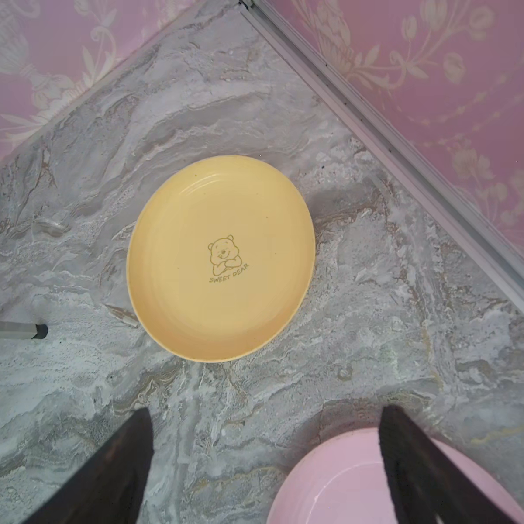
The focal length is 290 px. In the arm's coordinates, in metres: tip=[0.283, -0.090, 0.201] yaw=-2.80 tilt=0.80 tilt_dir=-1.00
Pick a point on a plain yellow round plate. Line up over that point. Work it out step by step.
Plain yellow round plate: pixel (220, 264)
Where the gripper would land: (310, 379)
Offset right in the image: about -0.089 m
Offset up in the image: about 0.107 m
Image right, in the arm's axes = (cos(yaw), sin(yaw)) = (cos(-2.80), sin(-2.80)) = (-0.942, -0.335)
Image up, in the arm's axes = (-sin(yaw), cos(yaw)) = (0.335, -0.942)
Move = offset right * image right + offset up * image up = -0.089 * (-0.942, -0.335) + 0.107 * (0.335, -0.942) = (0.120, -0.071) m
Target = tip + move = (0.283, -0.090) + (0.120, -0.071) = (0.403, -0.161) m
Distance to move = sqrt(0.120^2 + (-0.071)^2) = 0.139 m
Lined up before moving (within 0.02 m)? 0.139 >= 0.02, so no
